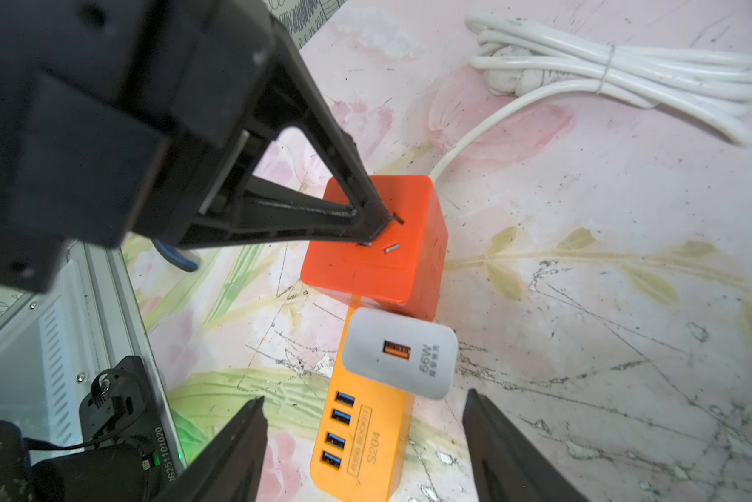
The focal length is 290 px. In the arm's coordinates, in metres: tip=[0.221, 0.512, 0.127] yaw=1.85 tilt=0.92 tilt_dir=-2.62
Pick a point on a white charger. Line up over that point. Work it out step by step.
White charger: at (401, 352)
Spot straight below the gripper: (405, 404)
Offset right in the picture: about 0.008 m
Offset up in the picture: about 0.022 m
Picture right, in the arm's axes = (cos(yaw), sin(yaw)) = (cos(1.85), sin(1.85)) = (-0.276, 0.961)
Picture up, in the arm's axes = (-sin(yaw), cos(yaw)) = (-0.961, -0.276)
Move = offset right * picture right + offset up * picture up = 0.008 * (-0.276, 0.961) + 0.022 * (-0.961, -0.276) = (-0.023, 0.002) m
Target = tip + move = (0.221, 0.512) + (-0.023, 0.002) = (0.198, 0.514) m
Distance to move = sqrt((-0.023)^2 + 0.002^2) = 0.023 m
Already lined up (within 0.02 m)? 0.023 >= 0.02, so no
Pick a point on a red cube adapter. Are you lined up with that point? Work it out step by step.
Red cube adapter: at (377, 262)
Spot straight below the gripper: (405, 404)
Offset right in the picture: about -0.001 m
Offset up in the picture: about 0.062 m
Picture right, in the arm's axes = (cos(yaw), sin(yaw)) = (cos(1.85), sin(1.85)) = (-0.276, 0.961)
Picture up, in the arm's axes = (-sin(yaw), cos(yaw)) = (-0.961, -0.276)
Move = offset right * picture right + offset up * picture up = -0.001 * (-0.276, 0.961) + 0.062 * (-0.961, -0.276) = (-0.059, -0.018) m
Target = tip + move = (0.221, 0.512) + (-0.059, -0.018) = (0.162, 0.494) m
Distance to move = sqrt((-0.059)^2 + (-0.018)^2) = 0.062 m
Lined up (within 0.02 m)? 0.062 >= 0.02, so no
